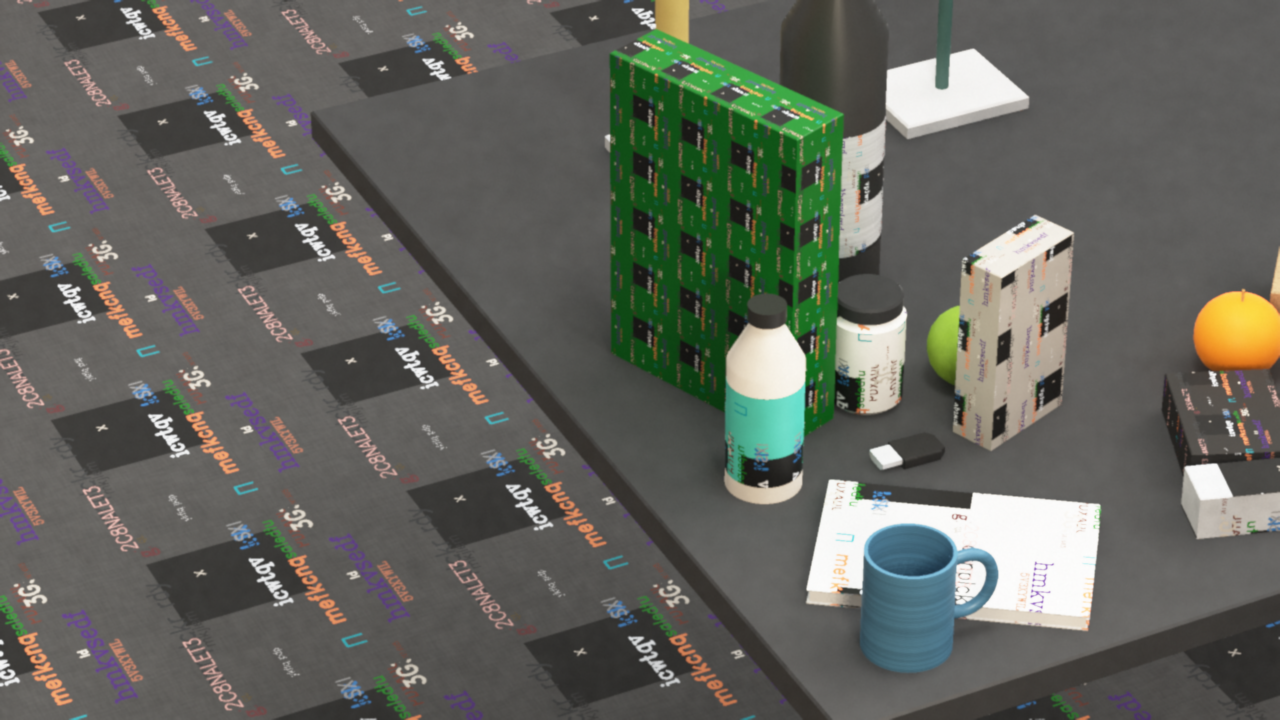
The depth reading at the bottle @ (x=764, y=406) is 3.01 meters.
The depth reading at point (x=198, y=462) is 4.36 meters.
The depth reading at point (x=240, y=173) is 4.87 meters.
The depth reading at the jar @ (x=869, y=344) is 3.12 meters.
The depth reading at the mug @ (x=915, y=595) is 2.85 meters.
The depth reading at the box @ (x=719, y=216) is 3.07 meters.
